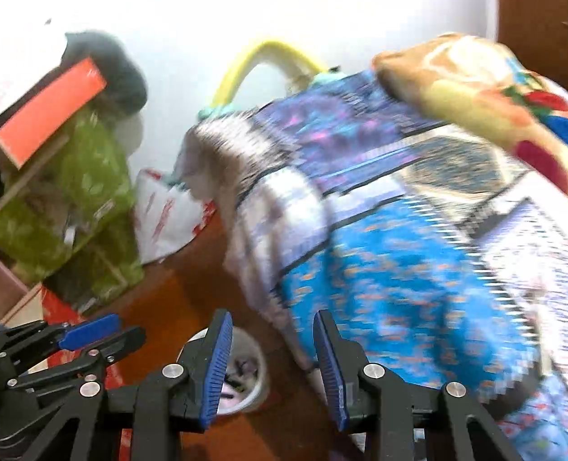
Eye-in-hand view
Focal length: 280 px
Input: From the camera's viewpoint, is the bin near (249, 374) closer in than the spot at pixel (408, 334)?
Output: no
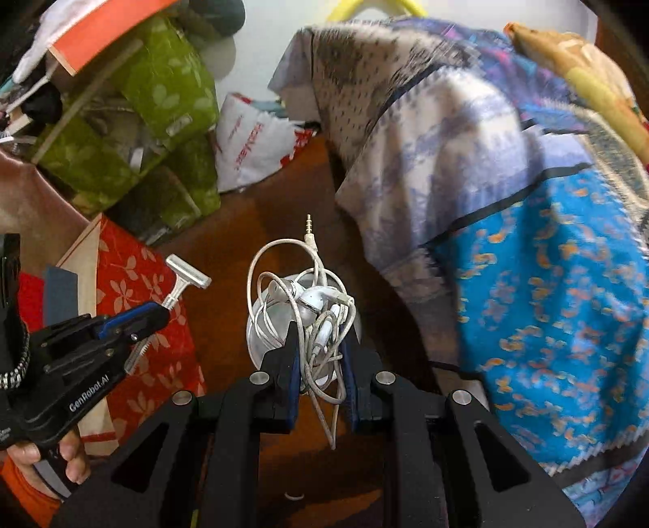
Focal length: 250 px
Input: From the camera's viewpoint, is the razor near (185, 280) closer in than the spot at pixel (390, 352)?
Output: yes
